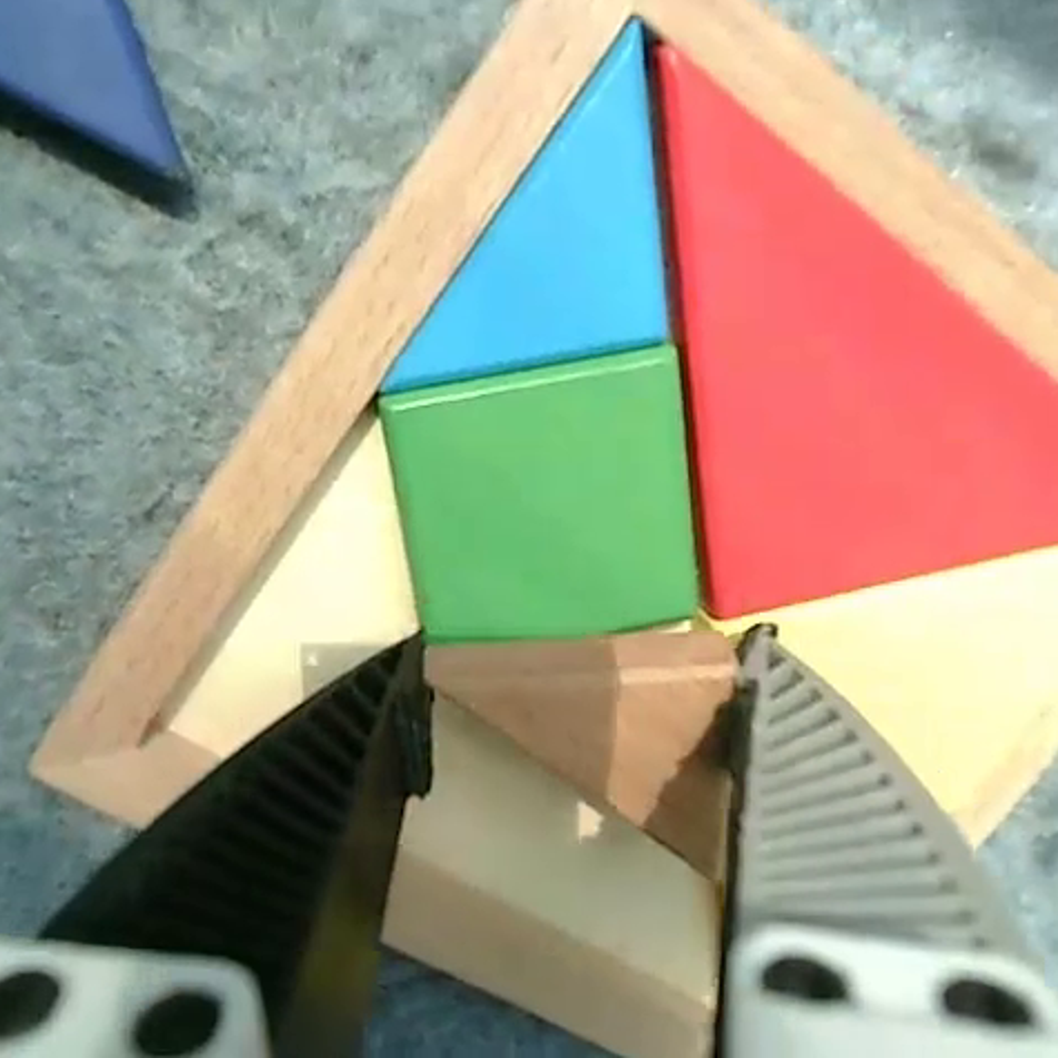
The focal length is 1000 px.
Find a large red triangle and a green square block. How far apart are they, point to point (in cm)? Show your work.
Large red triangle: at (883, 439), depth ≈ 12.6 cm
Green square block: at (542, 479), depth ≈ 12.0 cm
Gap across the image ≈ 4.3 cm
Depth gap = 12.6 − 12.0 = 0.6 cm
Distance = √(gap across the image² + depth gap²) = √(4.3² + 0.6²) = 4.3 cm
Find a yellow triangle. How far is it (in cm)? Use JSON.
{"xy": [976, 667], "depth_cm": 13.8}
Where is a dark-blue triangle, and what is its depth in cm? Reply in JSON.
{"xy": [56, 50], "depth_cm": 10.0}
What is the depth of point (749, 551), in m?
0.127
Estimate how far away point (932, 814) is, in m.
0.092
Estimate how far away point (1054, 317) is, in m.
0.126
